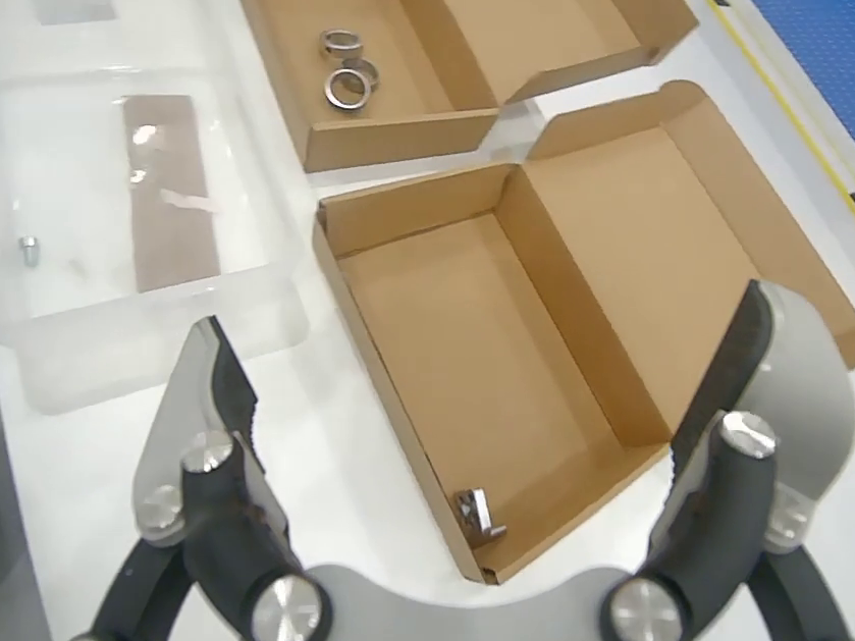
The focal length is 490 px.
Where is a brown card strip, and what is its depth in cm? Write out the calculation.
Position in the image: (174, 242)
Edge pixels: (131, 194), (206, 185)
Size in the image = sqrt((206 - 131)^2 + (194 - 185)^2) = 76 px
True size ≈ 6.2 cm
Distance = focal length * true size / size in the image = 490 * 6.2 / 76 = 40.0 cm
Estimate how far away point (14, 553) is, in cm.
74.1
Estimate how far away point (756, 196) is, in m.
0.55
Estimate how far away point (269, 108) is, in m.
0.50
